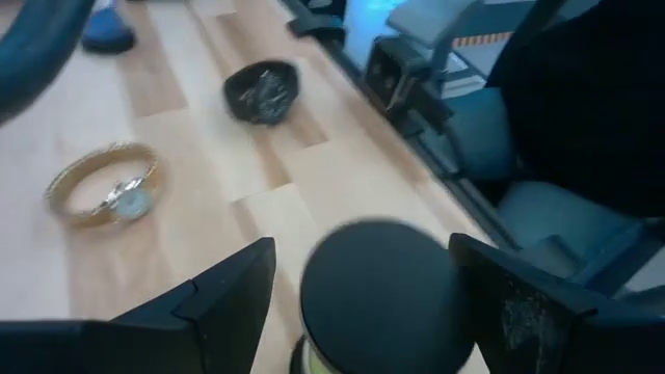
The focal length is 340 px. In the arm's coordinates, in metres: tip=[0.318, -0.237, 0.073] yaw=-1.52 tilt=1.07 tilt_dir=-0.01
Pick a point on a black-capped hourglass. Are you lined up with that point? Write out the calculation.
Black-capped hourglass: at (379, 302)
Going straight down, the gripper lands at: (365, 248)
Error right in the picture ~ 0.000 m
Error up in the picture ~ -0.025 m
Picture right, in the arm's axes = (cos(yaw), sin(yaw)) = (cos(-1.52), sin(-1.52)) = (0.051, -0.999)
Picture up, in the arm's axes = (-sin(yaw), cos(yaw)) = (0.999, 0.051)
Move = error right * picture right + error up * picture up = 0.000 * (0.051, -0.999) + (-0.025) * (0.999, 0.051) = (-0.025, -0.001) m
Target = tip + move = (0.318, -0.237) + (-0.025, -0.001) = (0.293, -0.238) m
Length of the move = sqrt((-0.025)**2 + (-0.001)**2) = 0.025 m
Lined up (within 0.02 m)? 0.025 >= 0.02, so no
